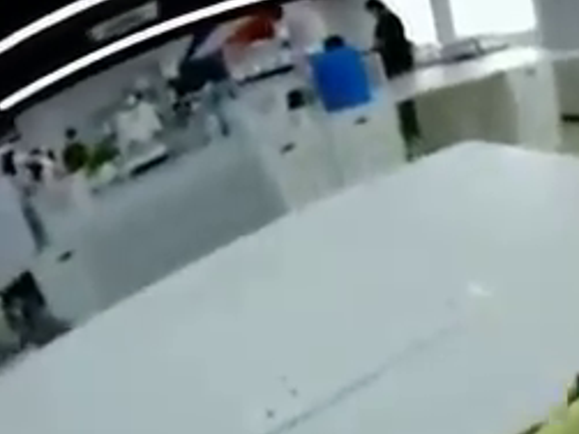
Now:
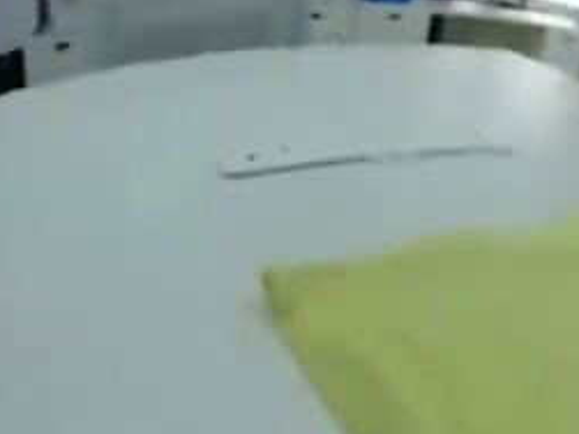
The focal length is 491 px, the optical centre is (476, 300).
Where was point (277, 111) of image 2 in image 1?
[278, 333]
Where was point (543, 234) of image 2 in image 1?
[530, 421]
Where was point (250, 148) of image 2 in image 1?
[268, 401]
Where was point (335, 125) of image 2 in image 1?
[332, 337]
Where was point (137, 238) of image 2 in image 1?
out of view
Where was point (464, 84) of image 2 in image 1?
[437, 219]
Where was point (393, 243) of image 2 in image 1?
out of view
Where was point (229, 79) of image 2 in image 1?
[226, 293]
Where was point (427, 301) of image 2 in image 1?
out of view
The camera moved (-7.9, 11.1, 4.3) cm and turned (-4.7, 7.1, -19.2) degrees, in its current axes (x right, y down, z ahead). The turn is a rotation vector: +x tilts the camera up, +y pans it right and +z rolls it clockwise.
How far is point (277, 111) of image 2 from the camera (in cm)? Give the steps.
Match in image 1: (278, 333)
Lens distortion: too large to triangulate
Depth: about 48.2 cm
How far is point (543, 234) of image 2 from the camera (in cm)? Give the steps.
Match in image 1: (530, 421)
Lens distortion: small
With the camera's turn undone = (530, 421) rotated by (4.7, -7.1, 19.2) degrees = (434, 380)
Shift in y = 380 - 234 = 146 px
Pixels from centre = 380 - 300 = 80 px
Depth = (focal length * move down - pixels from centre * move ahead) / shift = (491 * 11.1 - 80 * 4.3) / 146 = (5450.1 - 344) / 146 = 5106.1 / 146 = 35.0 cm
